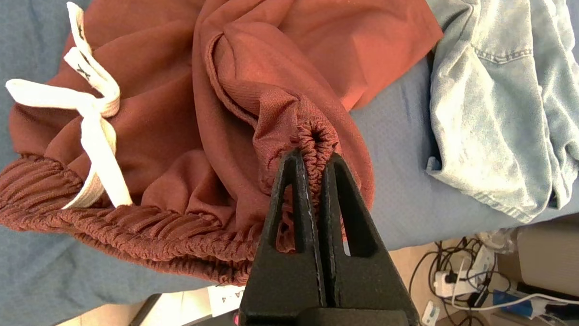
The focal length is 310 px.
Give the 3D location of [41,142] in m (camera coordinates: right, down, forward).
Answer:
(-0.151, -0.012, 0.184)

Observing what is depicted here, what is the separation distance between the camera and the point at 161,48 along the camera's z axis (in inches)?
8.34

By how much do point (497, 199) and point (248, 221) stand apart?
42.6 centimetres

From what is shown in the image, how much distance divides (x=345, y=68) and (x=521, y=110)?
1.097ft

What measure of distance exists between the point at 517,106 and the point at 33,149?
55.8 cm

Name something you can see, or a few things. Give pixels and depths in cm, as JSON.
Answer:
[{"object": "white drawstring", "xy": [91, 112], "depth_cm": 16.9}]

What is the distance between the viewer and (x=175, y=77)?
8.56 inches

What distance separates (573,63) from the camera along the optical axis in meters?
0.480

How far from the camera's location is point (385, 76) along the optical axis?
1.007 ft

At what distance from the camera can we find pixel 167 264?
15.5cm

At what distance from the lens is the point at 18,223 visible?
0.151 m

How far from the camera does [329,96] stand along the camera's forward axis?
182mm

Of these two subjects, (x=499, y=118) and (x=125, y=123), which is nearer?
(x=125, y=123)

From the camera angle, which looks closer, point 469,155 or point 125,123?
point 125,123

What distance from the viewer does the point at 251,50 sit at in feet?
0.607

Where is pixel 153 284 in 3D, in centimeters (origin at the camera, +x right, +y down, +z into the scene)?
(-11.0, 9.8, 24.7)

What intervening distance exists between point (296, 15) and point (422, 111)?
8.50 inches
